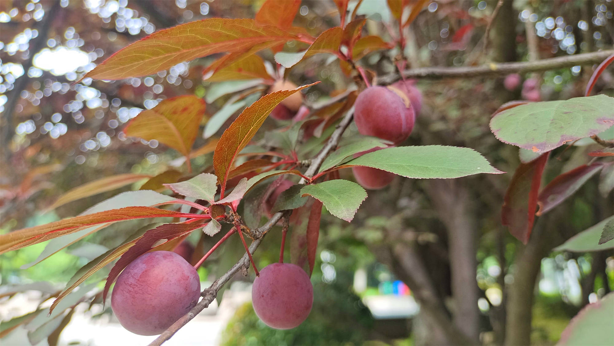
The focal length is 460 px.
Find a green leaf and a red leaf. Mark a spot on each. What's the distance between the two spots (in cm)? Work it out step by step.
Green leaf: pixel (426, 161), depth ≈ 15.7 cm
Red leaf: pixel (187, 45), depth ≈ 18.1 cm
Gap across the image ≈ 9.9 cm
Depth gap = 18.1 - 15.7 = 2.4 cm
Total distance = sqrt(gap across the image^2 + depth gap^2) = sqrt(9.9^2 + 2.4^2) = 10.2 cm
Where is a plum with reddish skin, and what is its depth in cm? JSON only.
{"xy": [154, 292], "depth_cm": 14.3}
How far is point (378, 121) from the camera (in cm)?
20.2
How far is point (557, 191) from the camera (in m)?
0.219
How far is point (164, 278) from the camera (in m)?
0.145
